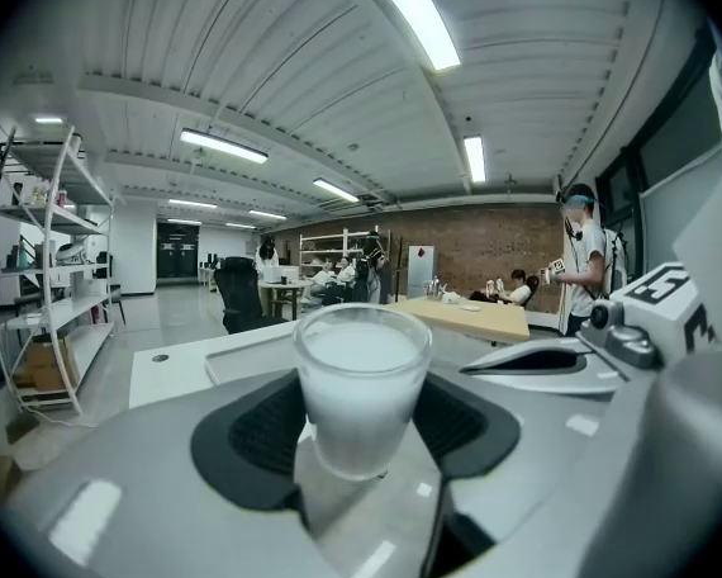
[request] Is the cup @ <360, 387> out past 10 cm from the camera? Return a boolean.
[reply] false
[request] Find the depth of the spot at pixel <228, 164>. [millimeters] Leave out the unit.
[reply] 2144
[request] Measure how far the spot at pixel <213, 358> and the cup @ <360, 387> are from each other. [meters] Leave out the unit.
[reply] 0.453
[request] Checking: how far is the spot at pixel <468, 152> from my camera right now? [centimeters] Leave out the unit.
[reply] 141.4
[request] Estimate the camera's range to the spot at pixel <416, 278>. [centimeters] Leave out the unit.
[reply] 295.5
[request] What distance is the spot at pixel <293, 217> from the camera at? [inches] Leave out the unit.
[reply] 174.9
